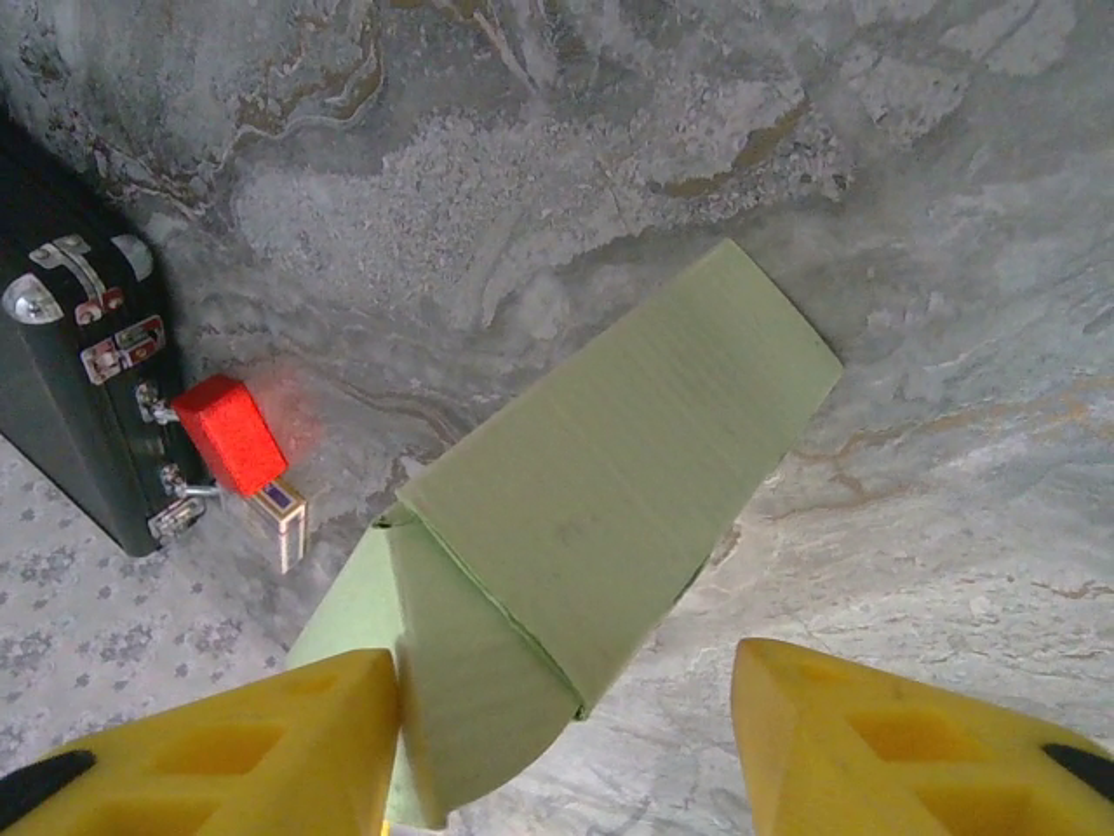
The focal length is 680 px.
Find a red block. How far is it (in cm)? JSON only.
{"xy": [218, 413], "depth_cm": 35.5}
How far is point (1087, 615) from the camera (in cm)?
15.5
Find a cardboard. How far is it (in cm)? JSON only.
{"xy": [524, 565], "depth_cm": 9.7}
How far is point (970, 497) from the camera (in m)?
0.155
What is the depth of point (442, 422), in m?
0.269
